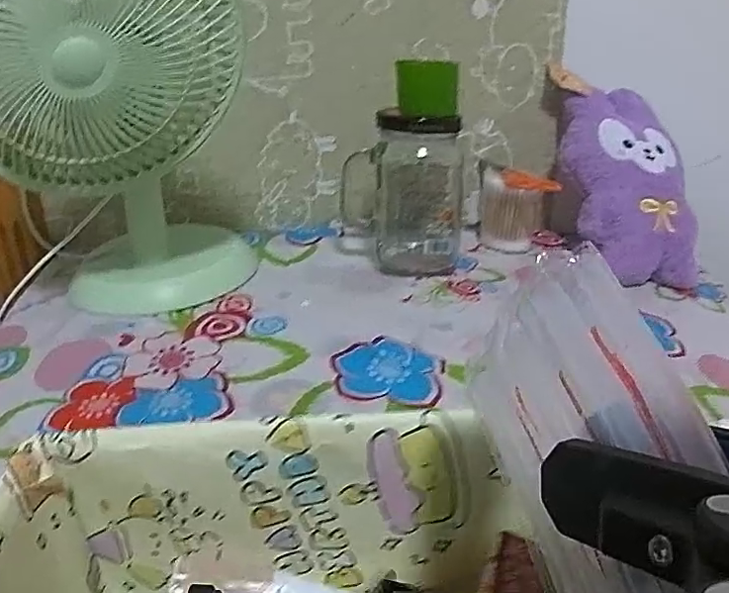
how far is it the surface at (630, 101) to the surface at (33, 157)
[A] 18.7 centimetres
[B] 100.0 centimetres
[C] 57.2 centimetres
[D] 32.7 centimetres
C
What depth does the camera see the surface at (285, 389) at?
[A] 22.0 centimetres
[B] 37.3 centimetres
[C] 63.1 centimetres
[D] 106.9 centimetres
B
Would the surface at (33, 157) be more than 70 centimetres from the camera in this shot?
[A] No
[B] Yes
A
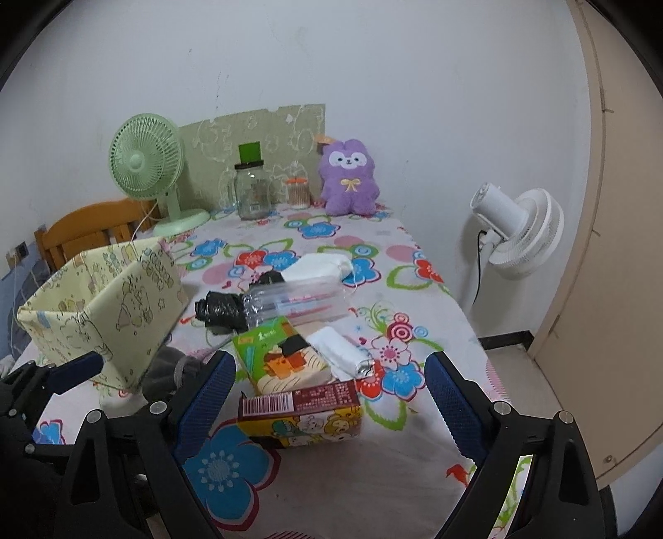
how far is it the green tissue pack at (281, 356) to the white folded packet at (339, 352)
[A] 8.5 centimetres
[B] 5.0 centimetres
B
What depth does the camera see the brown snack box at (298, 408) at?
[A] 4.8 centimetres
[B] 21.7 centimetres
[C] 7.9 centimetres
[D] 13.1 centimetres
D
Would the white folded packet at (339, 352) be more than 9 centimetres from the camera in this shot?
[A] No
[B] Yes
B
